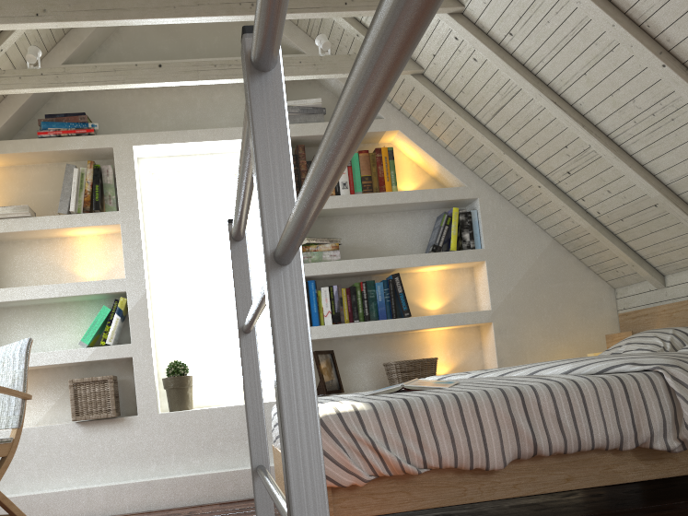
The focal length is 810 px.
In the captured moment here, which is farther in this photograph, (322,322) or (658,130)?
(322,322)

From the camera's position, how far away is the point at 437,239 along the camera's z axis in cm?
425

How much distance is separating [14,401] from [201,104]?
206 cm

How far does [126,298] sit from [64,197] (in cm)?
57

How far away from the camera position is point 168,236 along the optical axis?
172 inches

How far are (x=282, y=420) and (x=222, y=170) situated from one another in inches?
151

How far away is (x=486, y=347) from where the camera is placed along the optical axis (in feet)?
14.1

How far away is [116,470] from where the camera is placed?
12.4 ft

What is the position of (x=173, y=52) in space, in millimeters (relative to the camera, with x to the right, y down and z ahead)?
(-896, -1073, 4372)

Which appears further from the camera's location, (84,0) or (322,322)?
(322,322)

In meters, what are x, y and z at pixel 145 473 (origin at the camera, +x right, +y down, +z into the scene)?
(-0.96, 1.03, 3.80)

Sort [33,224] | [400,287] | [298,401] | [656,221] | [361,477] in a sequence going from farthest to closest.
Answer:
1. [400,287]
2. [33,224]
3. [656,221]
4. [361,477]
5. [298,401]

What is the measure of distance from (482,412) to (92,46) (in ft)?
9.92

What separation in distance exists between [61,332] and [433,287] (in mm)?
1949

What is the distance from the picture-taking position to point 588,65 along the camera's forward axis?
2.99 m

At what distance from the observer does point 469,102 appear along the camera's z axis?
12.4 ft

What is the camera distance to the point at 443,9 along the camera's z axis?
10.5 ft

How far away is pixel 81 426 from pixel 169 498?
0.55 m

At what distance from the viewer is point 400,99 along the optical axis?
419 centimetres

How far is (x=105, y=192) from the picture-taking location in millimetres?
4015

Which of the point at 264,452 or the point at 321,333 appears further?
the point at 321,333

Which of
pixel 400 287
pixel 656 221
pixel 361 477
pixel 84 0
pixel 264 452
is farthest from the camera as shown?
pixel 400 287

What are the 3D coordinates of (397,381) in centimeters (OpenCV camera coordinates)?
(27, 62, 406)
